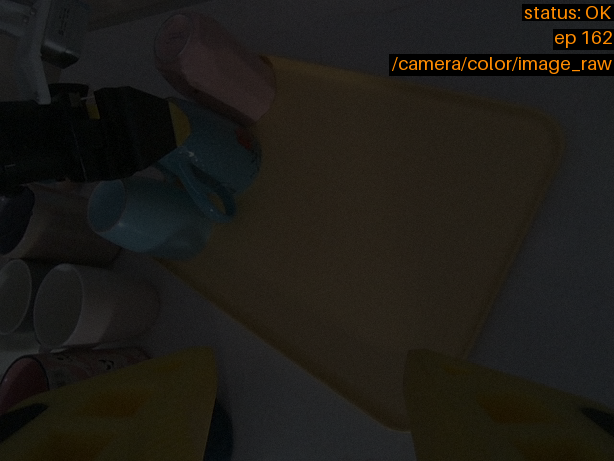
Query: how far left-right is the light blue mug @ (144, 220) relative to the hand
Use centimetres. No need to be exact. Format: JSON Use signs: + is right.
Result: {"right_cm": -15}
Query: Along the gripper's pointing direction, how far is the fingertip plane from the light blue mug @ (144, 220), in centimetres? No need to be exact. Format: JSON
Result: {"value_cm": 25}
